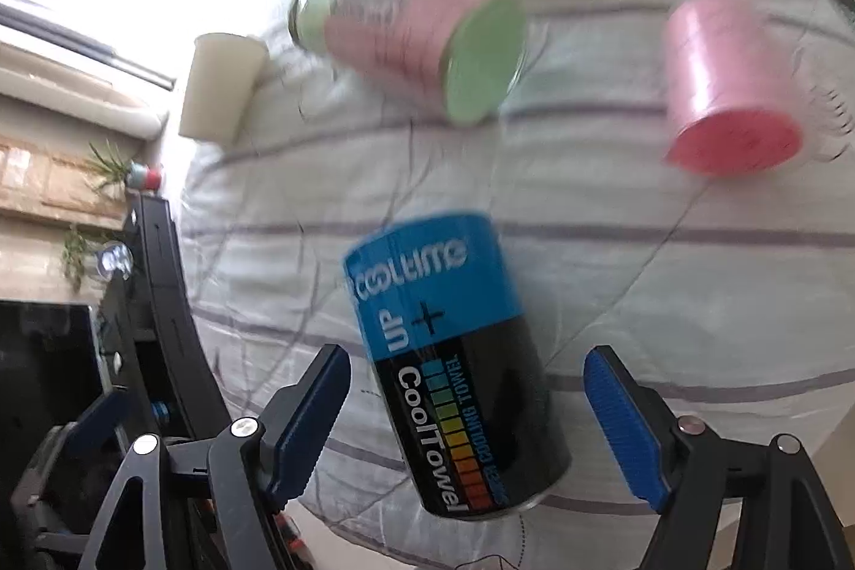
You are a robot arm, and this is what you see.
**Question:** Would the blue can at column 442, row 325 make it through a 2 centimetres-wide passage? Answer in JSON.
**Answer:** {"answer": false}

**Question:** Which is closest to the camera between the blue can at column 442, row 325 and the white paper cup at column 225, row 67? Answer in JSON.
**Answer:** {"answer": "blue can"}

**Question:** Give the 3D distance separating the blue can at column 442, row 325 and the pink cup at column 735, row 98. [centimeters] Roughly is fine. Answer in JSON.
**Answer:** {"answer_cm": 13}

